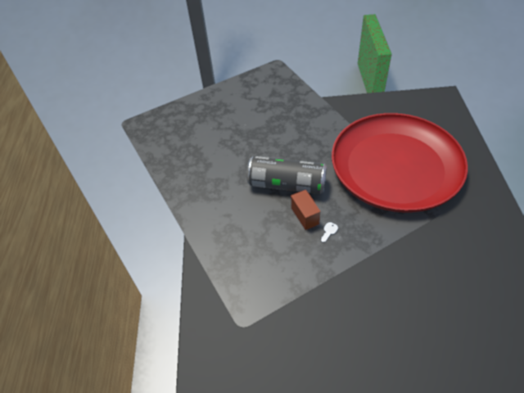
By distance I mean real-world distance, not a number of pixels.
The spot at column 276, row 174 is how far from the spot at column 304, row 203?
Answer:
About 7.3 cm
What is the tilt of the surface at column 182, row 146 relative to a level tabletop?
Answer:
About 0°
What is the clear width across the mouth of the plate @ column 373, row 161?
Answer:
About 22.9 cm
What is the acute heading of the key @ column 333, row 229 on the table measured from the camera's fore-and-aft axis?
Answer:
About 38°
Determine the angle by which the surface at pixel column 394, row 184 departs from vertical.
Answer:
About 90°
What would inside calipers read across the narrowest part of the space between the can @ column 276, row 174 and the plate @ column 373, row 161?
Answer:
About 1.4 cm
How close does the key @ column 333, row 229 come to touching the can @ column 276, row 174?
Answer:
About 5.5 cm
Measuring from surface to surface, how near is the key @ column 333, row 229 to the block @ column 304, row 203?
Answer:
About 1.1 cm
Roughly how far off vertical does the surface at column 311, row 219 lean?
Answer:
About 1°
